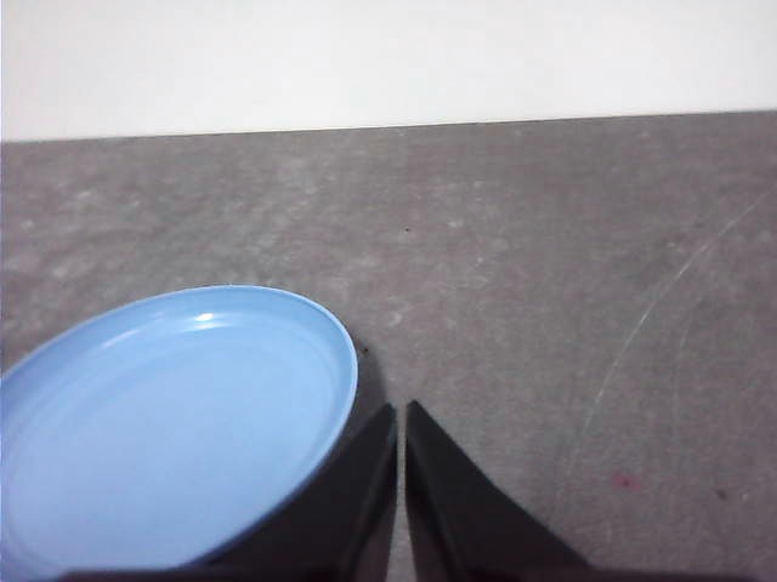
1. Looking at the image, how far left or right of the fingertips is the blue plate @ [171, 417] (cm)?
Best guess: 12.3 centimeters to the left.
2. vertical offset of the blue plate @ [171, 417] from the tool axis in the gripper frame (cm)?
Move the gripper 10.0 centimeters down.
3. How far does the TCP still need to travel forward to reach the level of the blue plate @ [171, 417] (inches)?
Roughly 5.8 inches.
